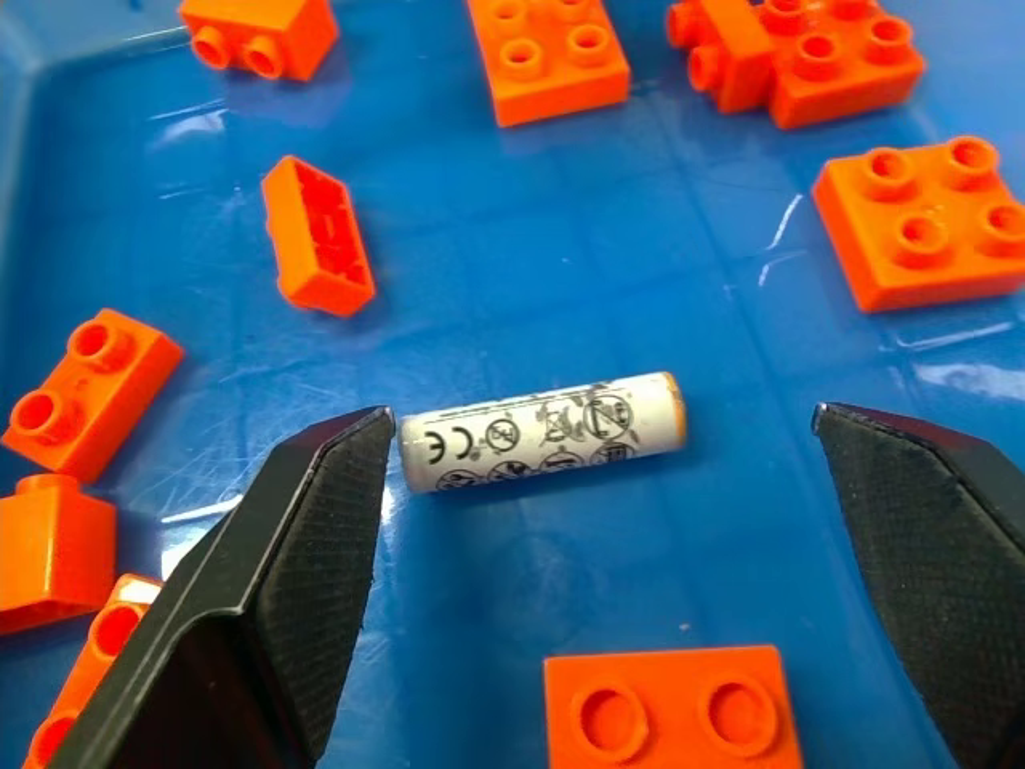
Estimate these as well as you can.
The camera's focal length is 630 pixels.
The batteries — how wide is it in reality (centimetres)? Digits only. 1.4
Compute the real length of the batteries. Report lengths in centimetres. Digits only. 4.9
